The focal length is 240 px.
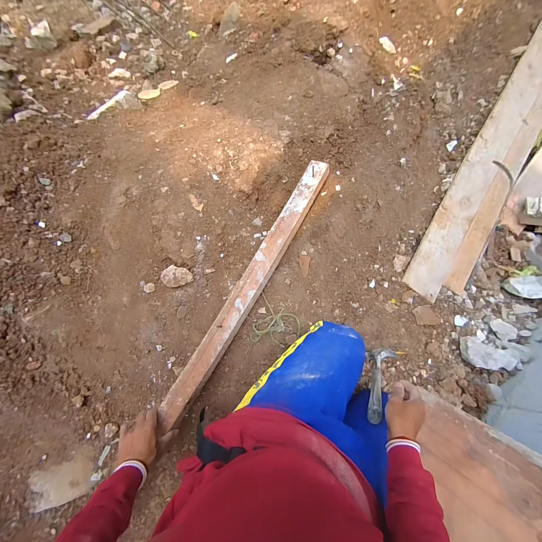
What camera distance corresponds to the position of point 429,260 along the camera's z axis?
942 millimetres

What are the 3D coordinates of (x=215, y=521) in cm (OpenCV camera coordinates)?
(-5.6, 25.2, 24.3)

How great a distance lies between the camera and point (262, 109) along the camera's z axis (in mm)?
781

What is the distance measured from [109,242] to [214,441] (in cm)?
55.3

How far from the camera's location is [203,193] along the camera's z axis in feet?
2.227

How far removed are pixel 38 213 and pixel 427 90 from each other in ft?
4.773

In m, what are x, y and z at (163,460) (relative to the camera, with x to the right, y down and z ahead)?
(-0.302, 0.531, 0.679)

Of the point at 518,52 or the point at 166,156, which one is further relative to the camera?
the point at 518,52

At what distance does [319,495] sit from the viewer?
0.307 meters

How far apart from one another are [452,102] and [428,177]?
0.389m

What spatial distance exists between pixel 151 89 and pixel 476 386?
1.886 metres

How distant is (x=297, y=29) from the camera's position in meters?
0.880

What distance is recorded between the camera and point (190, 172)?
690 millimetres

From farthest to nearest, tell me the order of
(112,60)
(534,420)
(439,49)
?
(112,60)
(439,49)
(534,420)

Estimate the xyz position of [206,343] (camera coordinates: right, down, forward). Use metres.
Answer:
(-0.167, 0.189, 0.628)

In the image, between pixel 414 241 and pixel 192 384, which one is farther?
pixel 414 241

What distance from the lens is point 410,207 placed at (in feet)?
3.204

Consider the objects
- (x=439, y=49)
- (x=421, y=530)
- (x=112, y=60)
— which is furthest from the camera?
(x=112, y=60)

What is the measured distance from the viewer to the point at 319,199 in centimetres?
78.0

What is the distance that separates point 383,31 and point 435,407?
141.9cm

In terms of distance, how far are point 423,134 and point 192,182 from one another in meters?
1.004

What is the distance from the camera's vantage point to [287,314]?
2.299 feet

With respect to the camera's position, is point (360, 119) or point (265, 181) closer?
point (265, 181)
